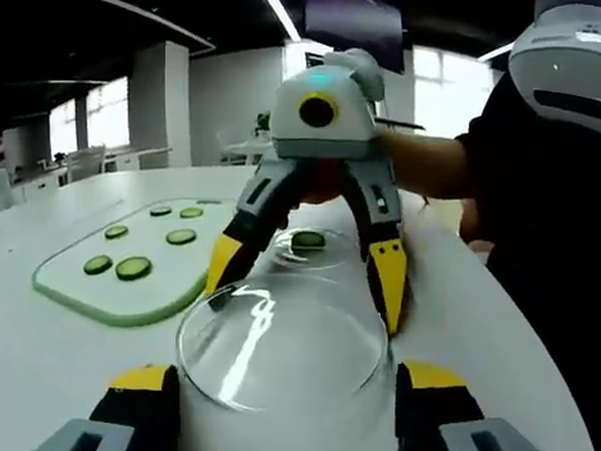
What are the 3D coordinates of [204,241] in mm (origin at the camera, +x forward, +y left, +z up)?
(261, 96, -16)

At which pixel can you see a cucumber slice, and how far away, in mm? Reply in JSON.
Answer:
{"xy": [308, 240], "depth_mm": 263}

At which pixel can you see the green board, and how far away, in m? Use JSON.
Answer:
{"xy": [124, 295], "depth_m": 0.163}

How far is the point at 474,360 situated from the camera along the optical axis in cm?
11.8

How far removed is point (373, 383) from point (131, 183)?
2.476ft

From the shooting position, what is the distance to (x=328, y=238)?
0.286 meters

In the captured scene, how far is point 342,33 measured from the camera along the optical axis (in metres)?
0.794

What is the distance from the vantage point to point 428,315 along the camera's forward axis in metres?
0.161

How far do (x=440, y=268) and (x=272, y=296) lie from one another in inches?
6.09

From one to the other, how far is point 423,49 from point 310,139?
534.1cm

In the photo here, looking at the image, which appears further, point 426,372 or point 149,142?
point 149,142

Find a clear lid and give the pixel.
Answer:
[281,347]

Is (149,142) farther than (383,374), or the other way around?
(149,142)

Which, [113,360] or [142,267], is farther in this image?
[142,267]

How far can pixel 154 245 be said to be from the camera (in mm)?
247

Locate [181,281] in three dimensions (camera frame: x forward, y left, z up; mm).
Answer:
(188, 90, -42)

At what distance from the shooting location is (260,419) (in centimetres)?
9.3

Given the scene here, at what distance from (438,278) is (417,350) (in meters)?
0.093

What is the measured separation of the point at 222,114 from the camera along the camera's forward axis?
15.103ft

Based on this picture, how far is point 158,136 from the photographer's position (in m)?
3.756
